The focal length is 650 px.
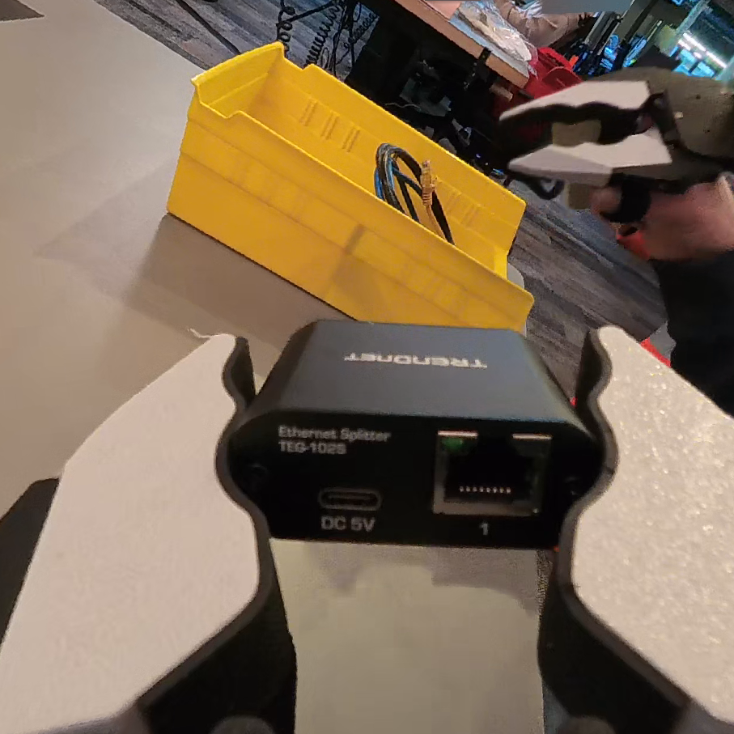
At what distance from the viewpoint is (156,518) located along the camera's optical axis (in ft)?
0.275

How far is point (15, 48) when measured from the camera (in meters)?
0.590

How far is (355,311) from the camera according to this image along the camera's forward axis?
52.6 cm

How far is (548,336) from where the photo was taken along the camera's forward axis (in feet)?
8.624

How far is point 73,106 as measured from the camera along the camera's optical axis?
22.26 inches

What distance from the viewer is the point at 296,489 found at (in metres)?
0.095

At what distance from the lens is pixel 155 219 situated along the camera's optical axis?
502 mm

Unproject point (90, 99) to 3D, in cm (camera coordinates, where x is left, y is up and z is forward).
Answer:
(23.0, 22.7, 58.7)

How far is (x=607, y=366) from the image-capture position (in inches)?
4.27

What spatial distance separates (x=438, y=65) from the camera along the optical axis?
3.209 m
